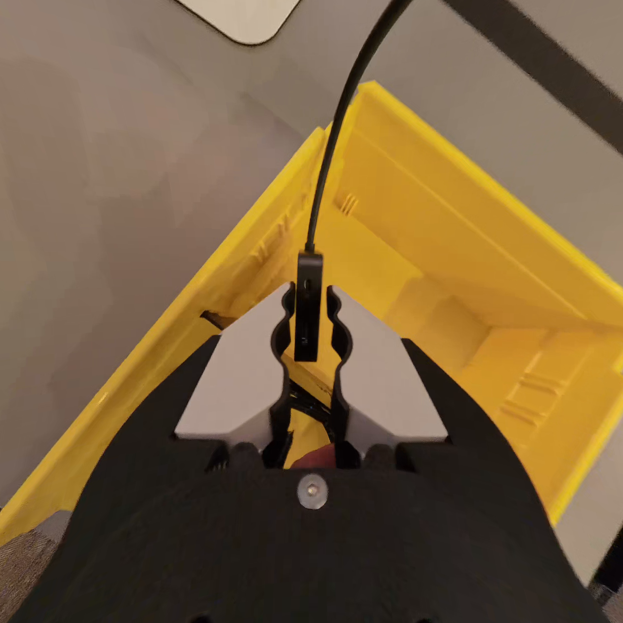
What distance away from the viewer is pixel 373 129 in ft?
0.48

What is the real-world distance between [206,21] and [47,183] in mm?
191

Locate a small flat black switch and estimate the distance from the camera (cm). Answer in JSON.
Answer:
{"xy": [306, 313], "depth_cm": 13.3}

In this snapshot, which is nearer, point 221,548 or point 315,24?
point 221,548

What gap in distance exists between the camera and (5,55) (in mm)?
209

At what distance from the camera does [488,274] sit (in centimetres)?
18.5

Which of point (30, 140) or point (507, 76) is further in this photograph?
point (507, 76)

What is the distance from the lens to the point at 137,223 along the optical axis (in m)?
0.22

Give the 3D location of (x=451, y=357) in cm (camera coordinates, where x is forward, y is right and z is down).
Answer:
(23.5, 12.6, 4.1)

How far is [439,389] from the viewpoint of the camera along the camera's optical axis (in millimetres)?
75

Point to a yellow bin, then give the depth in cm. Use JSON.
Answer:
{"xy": [438, 269], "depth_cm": 21.6}

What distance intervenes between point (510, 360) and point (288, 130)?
0.26 metres

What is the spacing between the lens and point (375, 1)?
0.24m

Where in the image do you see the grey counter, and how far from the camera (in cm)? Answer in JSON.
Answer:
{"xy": [118, 151], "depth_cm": 21.6}

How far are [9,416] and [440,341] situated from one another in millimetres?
356

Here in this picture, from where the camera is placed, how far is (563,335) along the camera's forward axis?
0.590ft

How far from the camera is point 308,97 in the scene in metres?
0.23

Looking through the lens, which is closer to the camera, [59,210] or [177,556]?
[177,556]

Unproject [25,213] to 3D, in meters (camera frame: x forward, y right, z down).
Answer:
(0.208, -0.228, -0.078)

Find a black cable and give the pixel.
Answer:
(332, 144)

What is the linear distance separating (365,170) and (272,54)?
0.519ft
